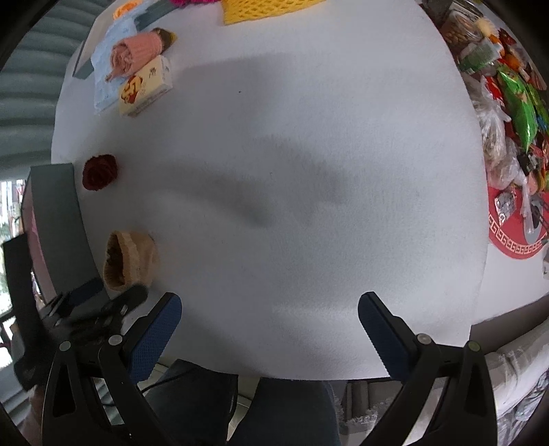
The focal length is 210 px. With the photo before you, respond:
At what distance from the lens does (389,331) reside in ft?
0.230

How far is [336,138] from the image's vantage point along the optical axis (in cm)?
15.4

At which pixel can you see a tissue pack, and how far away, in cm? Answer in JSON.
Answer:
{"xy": [146, 85], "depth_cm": 16.2}

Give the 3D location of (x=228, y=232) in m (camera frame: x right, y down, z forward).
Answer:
(-0.039, -0.001, 0.198)

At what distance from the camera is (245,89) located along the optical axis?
0.531ft

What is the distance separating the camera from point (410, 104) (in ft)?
0.419

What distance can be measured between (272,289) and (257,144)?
13.5 cm

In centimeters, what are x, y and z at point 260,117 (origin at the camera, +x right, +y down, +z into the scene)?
(-0.7, -10.3, 16.6)

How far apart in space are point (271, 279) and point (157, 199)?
0.152m

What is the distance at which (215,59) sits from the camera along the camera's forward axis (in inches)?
6.26

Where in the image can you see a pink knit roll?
(135, 53)

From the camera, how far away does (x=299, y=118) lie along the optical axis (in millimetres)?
158

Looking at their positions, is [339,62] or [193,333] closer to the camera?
[339,62]

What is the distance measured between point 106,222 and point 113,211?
2.9cm

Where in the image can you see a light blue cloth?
(106, 92)

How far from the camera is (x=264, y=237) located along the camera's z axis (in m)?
0.189

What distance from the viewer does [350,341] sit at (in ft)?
0.615

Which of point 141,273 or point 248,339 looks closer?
point 141,273
